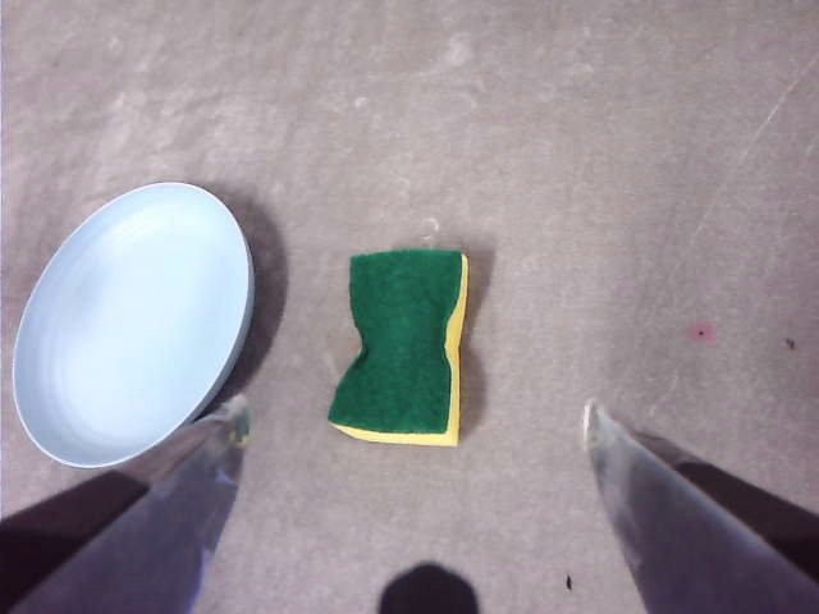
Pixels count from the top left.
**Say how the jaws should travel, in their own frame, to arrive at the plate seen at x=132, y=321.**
The gripper should go 0.204 m left, 0.088 m down and 0.267 m forward.

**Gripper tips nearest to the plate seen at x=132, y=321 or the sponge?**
The closer one is the sponge.

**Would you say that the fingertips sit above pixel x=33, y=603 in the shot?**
Yes.

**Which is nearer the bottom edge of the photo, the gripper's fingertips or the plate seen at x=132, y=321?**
The gripper's fingertips are closer to the bottom edge than the plate seen at x=132, y=321.

